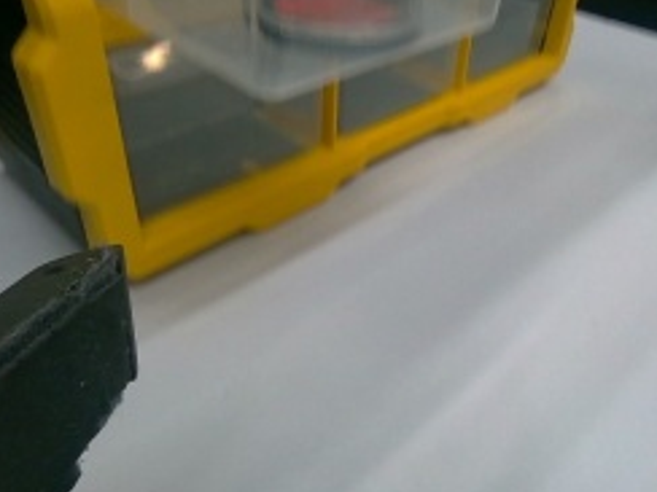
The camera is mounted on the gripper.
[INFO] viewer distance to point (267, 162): 30 cm
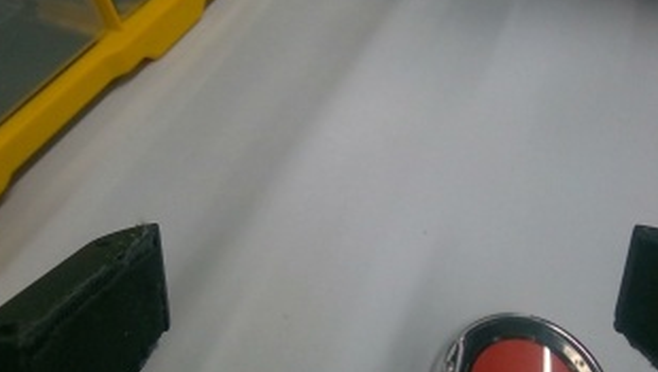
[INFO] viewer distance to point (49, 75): 25 cm
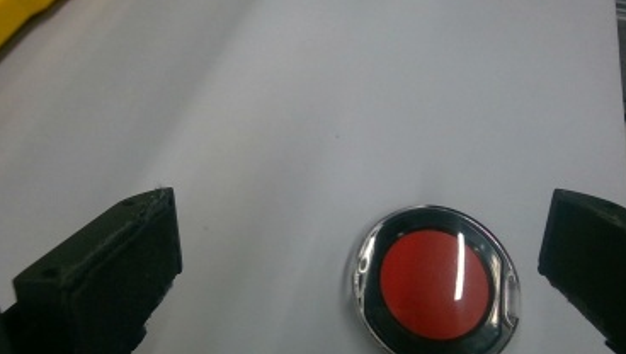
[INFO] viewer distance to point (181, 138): 19 cm
